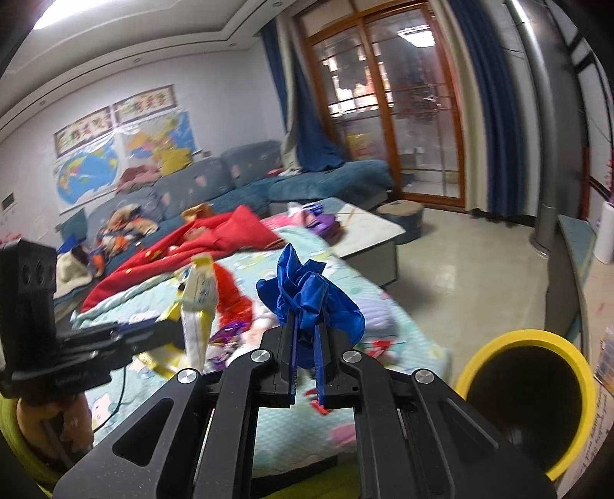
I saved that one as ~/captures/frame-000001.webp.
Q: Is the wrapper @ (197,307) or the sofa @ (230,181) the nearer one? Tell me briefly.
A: The wrapper is closer.
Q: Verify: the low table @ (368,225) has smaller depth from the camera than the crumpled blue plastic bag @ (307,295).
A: no
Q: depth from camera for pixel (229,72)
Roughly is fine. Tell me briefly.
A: I'd estimate 2.6 m.
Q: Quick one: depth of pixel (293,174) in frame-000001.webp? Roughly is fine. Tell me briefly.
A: About 2.4 m.
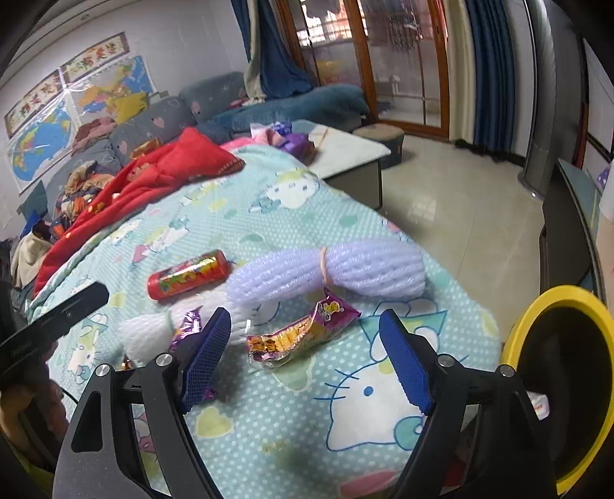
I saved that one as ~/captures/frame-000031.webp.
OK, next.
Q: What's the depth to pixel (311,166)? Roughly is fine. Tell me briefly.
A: Somewhere near 0.7 m.
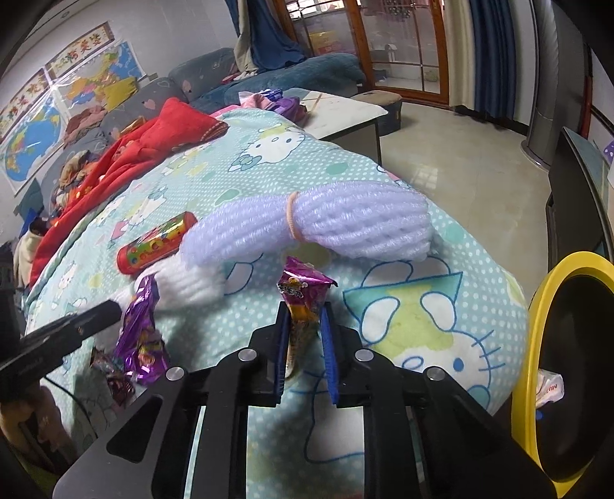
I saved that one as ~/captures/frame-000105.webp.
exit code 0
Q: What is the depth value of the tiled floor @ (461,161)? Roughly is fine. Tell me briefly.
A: Estimated at 1.0 m.
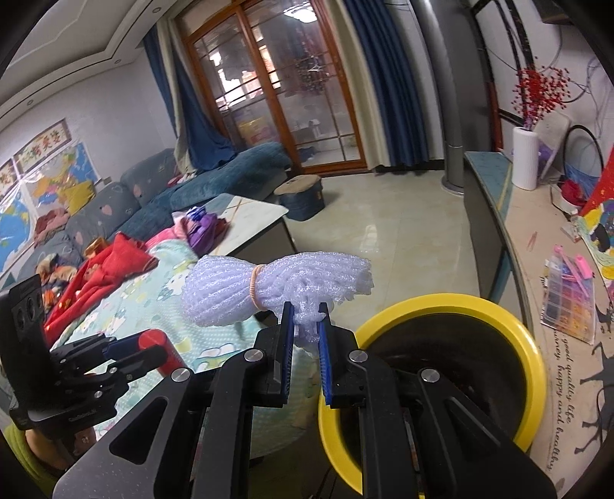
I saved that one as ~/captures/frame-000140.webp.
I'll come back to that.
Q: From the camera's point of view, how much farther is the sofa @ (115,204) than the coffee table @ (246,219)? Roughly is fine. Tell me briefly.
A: 1.1 m behind.
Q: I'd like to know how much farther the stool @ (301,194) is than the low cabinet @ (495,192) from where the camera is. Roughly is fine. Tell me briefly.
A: Around 1.0 m, I think.
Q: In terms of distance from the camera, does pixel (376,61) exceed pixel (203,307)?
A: yes
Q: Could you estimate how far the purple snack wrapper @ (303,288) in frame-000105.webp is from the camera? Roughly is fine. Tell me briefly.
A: 0.1 m, roughly.
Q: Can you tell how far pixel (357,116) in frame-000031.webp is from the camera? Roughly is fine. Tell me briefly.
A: Somewhere near 1.9 m.
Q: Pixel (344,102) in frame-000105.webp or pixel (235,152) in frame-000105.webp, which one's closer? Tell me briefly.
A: Should be pixel (235,152) in frame-000105.webp.
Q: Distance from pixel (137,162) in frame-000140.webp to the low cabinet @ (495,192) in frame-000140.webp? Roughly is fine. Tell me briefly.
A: Estimated: 3.6 m.
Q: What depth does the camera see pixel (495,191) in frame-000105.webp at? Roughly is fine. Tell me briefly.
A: The camera is 0.8 m from pixel (495,191) in frame-000105.webp.
